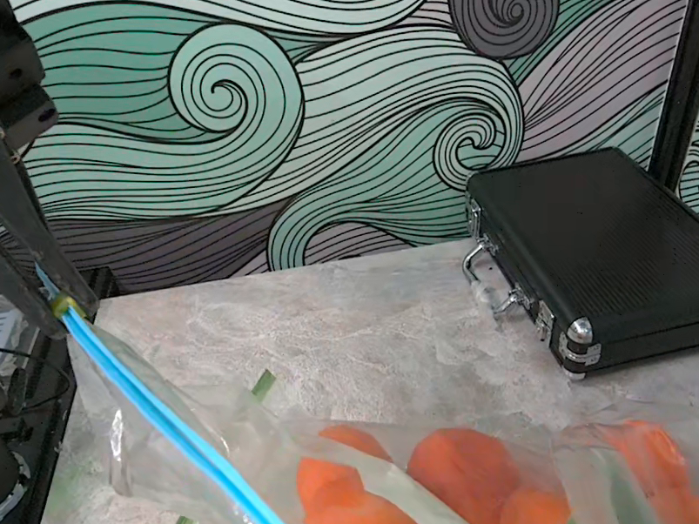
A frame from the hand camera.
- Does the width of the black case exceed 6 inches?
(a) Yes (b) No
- (a)
